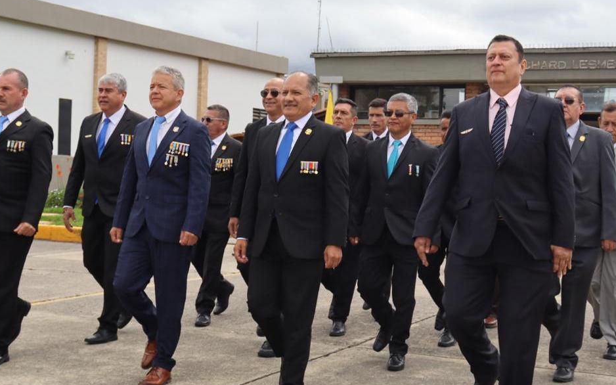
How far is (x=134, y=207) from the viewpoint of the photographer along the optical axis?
6.17 metres

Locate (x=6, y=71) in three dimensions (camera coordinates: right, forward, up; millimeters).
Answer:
(-2317, 6893, 932)

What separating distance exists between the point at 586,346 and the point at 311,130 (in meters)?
3.61

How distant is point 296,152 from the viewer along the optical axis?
5.62m

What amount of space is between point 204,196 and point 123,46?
95.0 ft

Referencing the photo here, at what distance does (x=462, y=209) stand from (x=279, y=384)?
1554mm

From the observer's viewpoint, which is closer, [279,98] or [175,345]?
[175,345]

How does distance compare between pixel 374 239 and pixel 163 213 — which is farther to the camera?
pixel 374 239

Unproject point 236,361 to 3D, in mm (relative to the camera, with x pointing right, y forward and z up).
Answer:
(-530, 6676, -1244)

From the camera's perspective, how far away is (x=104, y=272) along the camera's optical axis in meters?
7.51

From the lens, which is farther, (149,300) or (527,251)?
(149,300)

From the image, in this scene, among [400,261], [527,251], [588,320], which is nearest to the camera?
[527,251]

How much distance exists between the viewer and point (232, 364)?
6.57 metres

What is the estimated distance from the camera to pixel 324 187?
5633mm

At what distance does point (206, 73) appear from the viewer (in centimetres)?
3791

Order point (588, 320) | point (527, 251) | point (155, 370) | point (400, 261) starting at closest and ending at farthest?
point (527, 251), point (155, 370), point (400, 261), point (588, 320)

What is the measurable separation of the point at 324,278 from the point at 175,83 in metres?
2.79

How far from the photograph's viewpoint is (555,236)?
4.90 meters

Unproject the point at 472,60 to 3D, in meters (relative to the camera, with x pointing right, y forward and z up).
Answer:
(4.71, 26.15, 3.78)

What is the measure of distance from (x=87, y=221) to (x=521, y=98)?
3.93m

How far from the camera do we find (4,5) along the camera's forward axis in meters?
28.1

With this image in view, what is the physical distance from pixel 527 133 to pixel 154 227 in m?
2.49

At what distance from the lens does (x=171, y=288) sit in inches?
235
